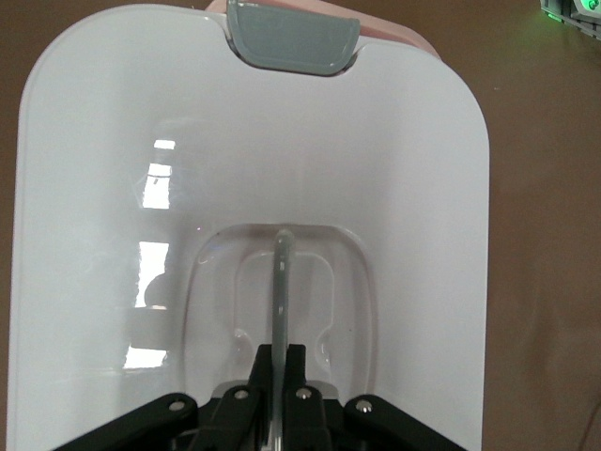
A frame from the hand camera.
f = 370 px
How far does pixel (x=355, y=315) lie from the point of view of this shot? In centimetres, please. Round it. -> 19 centimetres from the camera.
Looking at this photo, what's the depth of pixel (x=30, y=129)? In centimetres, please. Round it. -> That's 15 centimetres.
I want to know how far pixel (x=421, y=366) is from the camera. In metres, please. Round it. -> Roughly 0.19 metres from the viewpoint.
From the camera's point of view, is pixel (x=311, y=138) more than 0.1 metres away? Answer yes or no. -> yes
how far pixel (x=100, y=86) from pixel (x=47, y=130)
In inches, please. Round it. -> Estimated: 1 inch.
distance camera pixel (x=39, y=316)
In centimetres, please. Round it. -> Maybe 15 centimetres.
